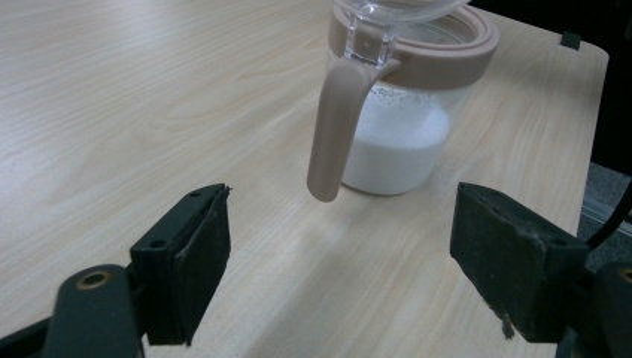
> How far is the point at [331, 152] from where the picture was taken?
14.1 cm.
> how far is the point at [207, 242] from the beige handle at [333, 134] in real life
7.3 cm.
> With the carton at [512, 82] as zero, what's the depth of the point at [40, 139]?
Not in the image.
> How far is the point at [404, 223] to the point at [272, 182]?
8.3 cm.
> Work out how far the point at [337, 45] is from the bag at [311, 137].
No bag in this image.
